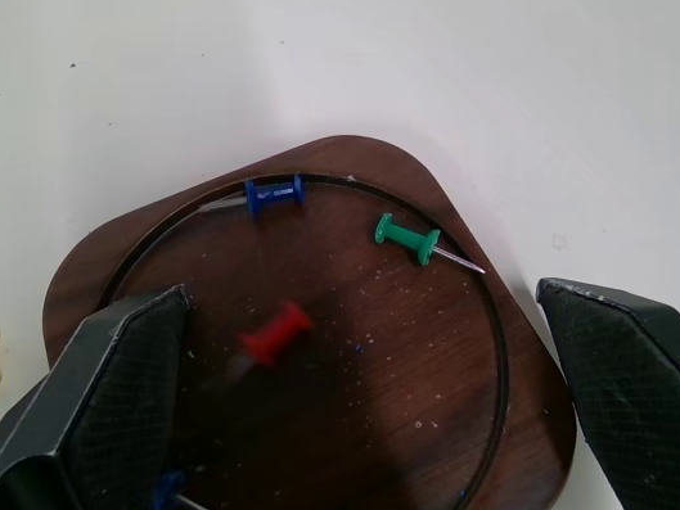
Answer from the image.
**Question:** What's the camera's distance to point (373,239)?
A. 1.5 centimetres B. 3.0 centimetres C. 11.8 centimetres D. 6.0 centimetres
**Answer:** C. 11.8 centimetres

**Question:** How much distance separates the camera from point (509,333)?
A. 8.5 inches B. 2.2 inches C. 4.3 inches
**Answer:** C. 4.3 inches

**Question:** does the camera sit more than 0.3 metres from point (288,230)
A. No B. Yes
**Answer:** A. No

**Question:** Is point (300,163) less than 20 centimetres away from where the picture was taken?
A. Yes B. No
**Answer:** A. Yes

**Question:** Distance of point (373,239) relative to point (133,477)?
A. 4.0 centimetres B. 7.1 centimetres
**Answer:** B. 7.1 centimetres

